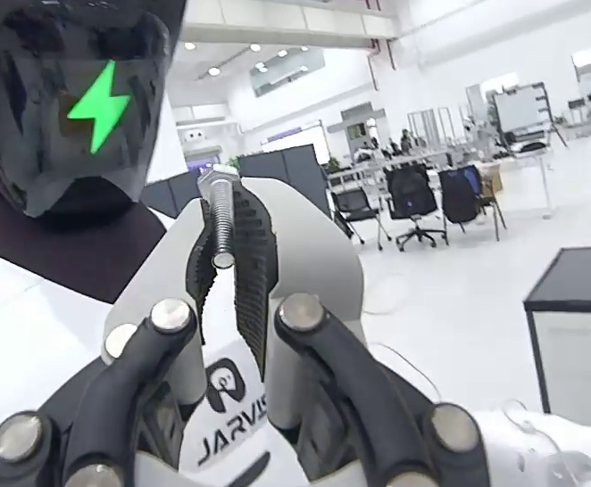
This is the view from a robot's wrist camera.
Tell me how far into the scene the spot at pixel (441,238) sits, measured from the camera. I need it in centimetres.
443
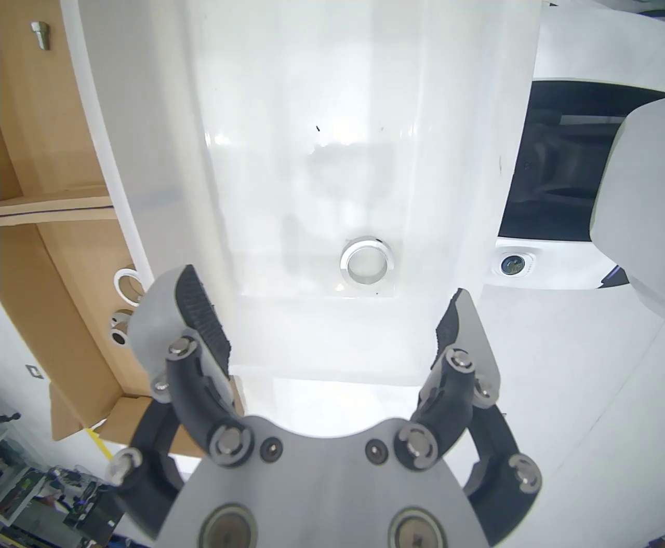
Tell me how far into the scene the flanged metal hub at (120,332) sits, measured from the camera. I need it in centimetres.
29
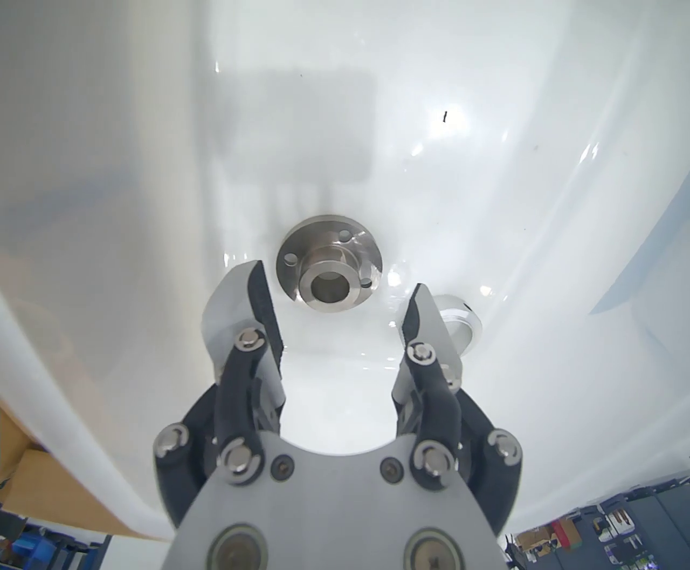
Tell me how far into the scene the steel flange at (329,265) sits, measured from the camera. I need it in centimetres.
12
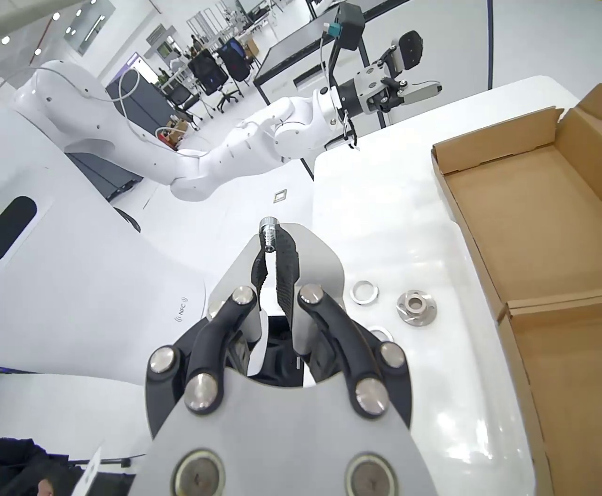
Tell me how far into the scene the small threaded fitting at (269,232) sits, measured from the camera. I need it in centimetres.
13
